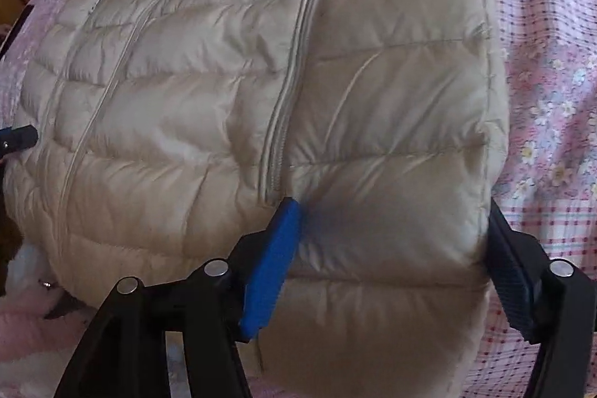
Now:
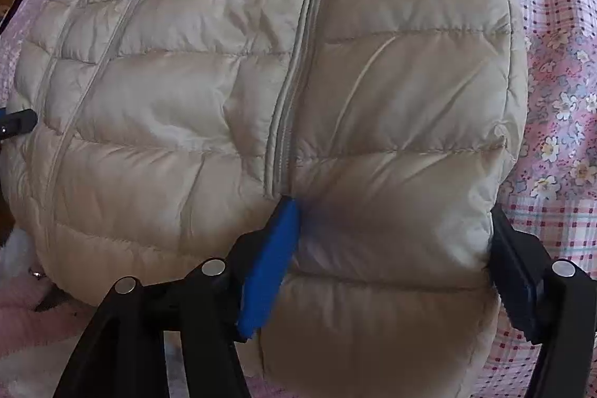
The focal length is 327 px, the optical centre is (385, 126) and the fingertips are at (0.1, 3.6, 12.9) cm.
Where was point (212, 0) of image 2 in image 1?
[212, 26]
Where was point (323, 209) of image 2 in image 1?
[318, 211]
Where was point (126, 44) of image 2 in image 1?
[133, 68]
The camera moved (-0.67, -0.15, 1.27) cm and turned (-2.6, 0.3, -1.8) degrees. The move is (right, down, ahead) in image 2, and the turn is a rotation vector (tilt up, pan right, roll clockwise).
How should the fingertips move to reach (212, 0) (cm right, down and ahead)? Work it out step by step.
In image 1: (212, 26)
Lens distortion: too large to triangulate
Estimated depth ≈ 14.1 cm
Right of the camera ≈ -8.8 cm
Down from the camera ≈ -6.4 cm
From the fingertips = (right, down, depth) - fingertips = (-8.8, -6.4, 14.1) - (0.1, 3.6, 12.9) = (-8.9, -10.0, 1.2) cm
If I closed now, would that point be between the fingertips? no
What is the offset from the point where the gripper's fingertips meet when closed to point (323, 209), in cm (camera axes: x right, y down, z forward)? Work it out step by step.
In image 1: (318, 211)
Lens distortion: too large to triangulate
Estimated depth ≈ 10.5 cm
Right of the camera ≈ -2.1 cm
Down from the camera ≈ 2.8 cm
From the fingertips = (right, down, depth) - fingertips = (-2.1, 2.8, 10.5) - (0.1, 3.6, 12.9) = (-2.2, -0.8, -2.4) cm
If I closed now, would that point be between the fingertips? maybe
